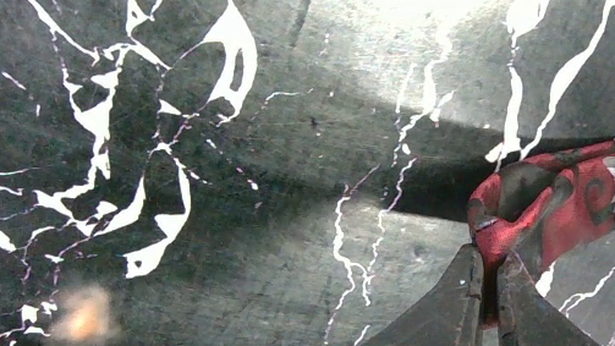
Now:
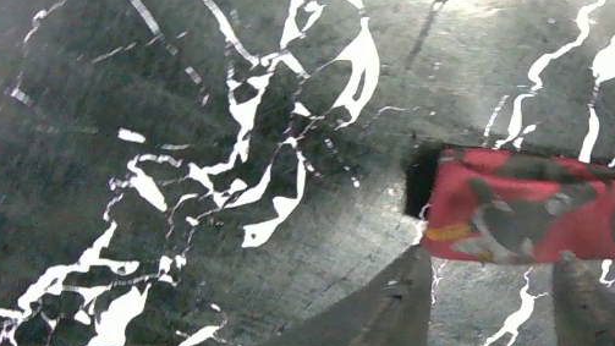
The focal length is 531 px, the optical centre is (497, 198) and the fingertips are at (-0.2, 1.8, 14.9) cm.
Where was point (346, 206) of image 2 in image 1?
[247, 213]
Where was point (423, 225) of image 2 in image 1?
[342, 222]
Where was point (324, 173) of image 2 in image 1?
[212, 179]
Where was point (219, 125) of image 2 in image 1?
[64, 139]
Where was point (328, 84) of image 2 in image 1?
[197, 74]
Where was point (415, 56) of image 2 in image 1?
[299, 30]
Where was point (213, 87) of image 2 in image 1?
[45, 93]
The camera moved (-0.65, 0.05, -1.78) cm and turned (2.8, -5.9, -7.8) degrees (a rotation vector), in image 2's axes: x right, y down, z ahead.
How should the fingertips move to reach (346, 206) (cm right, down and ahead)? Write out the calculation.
Same point in image 1: (247, 213)
Lens distortion: small
Corrected for the turn = (247, 213) rotated by (-2.8, 5.9, 7.8) degrees = (309, 209)
Disparity in x = 309 − 346 = -37 px
Pixels from centre = 309 − 497 = -188 px
Depth = (focal length × move right − pixels from centre × move ahead) ÷ disparity = (531 × (-0.65) − (-188) × (-1.78)) ÷ (-37) = (-345.15 − 334.64) ÷ (-37) = -679.79 ÷ (-37) = 18.4 cm
Right of the camera = (x − centre x) × depth ÷ focal length = (346 − 497) × 18.4 ÷ 531 = -5.2 cm
Down from the camera = (y − centre y) × depth ÷ focal length = (206 − 198) × 18.4 ÷ 531 = 0.3 cm
Offset = (right, down, depth) − fingertips = (-5.2, 0.3, 18.4) − (-0.2, 1.8, 14.9) = (-5.0, -1.5, 3.5) cm
Between the fingers? no
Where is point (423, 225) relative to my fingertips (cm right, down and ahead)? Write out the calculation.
Same point in image 1: (342, 222)
Lens distortion: small
Corrected for the turn = (342, 222) rotated by (-2.8, 5.9, 7.8) degrees = (396, 230)
Disparity in x = 396 − 423 = -27 px
Pixels from centre = 396 − 497 = -101 px
Depth = (focal length × move right − pixels from centre × move ahead) ÷ disparity = (531 × (-0.65) − (-101) × (-1.78)) ÷ (-27) = (-345.15 − 179.78) ÷ (-27) = -524.93 ÷ (-27) = 19.4 cm
Right of the camera = (x − centre x) × depth ÷ focal length = (423 − 497) × 19.4 ÷ 531 = -2.7 cm
Down from the camera = (y − centre y) × depth ÷ focal length = (225 − 198) × 19.4 ÷ 531 = 1.0 cm
Offset = (right, down, depth) − fingertips = (-2.7, 1.0, 19.4) − (-0.2, 1.8, 14.9) = (-2.5, -0.8, 4.5) cm
Between the fingers? no
